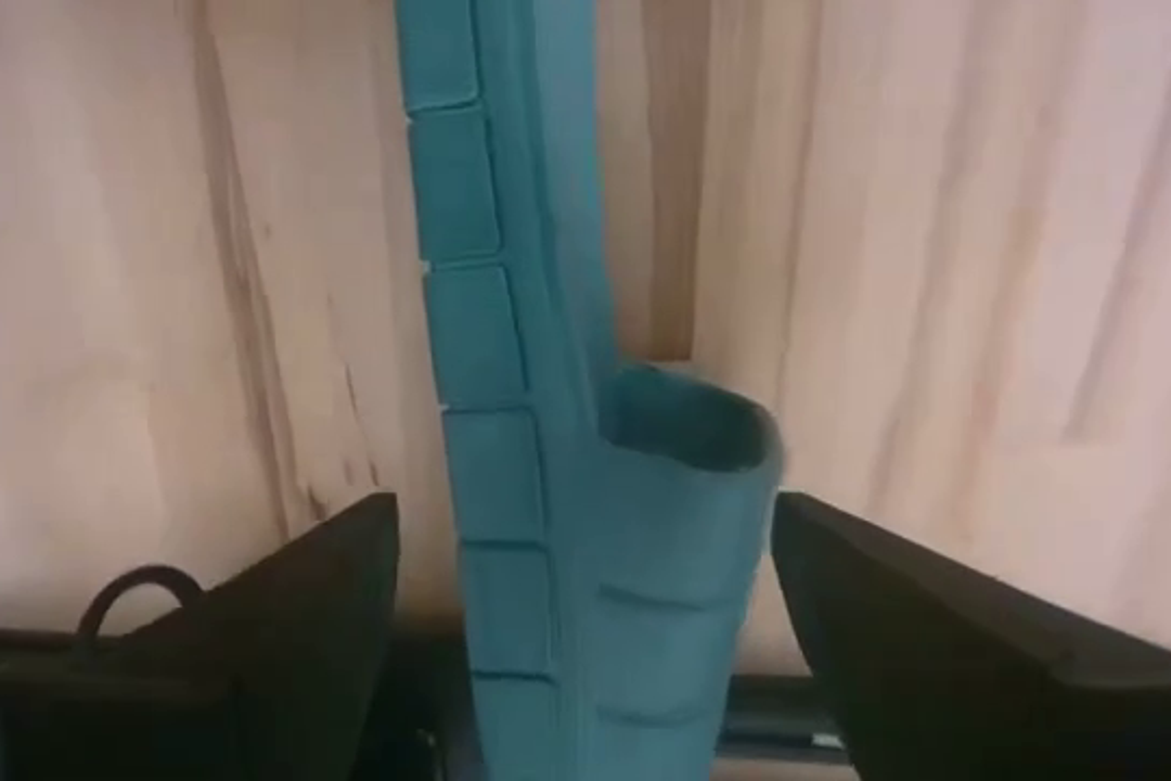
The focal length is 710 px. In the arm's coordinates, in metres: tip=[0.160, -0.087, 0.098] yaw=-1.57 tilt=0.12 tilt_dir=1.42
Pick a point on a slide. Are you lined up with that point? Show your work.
Slide: pixel (558, 434)
Going straight down, the gripper lands at: (602, 453)
Offset right in the picture ≈ -0.008 m
Offset up in the picture ≈ 0.003 m
Picture right, in the arm's axes = (cos(yaw), sin(yaw)) = (cos(-1.57), sin(-1.57)) = (0.001, -1.000)
Picture up, in the arm's axes = (-sin(yaw), cos(yaw)) = (1.000, 0.001)
Move = offset right × picture right + offset up × picture up = -0.008 × (0.001, -1.000) + 0.003 × (1.000, 0.001) = (0.003, 0.008) m
Target = tip + move = (0.160, -0.087) + (0.003, 0.008) = (0.163, -0.079) m
Distance to move = √(0.003² + 0.008²) = 0.009 m
Lined up (within 0.02 m)? 0.009 < 0.02, so yes
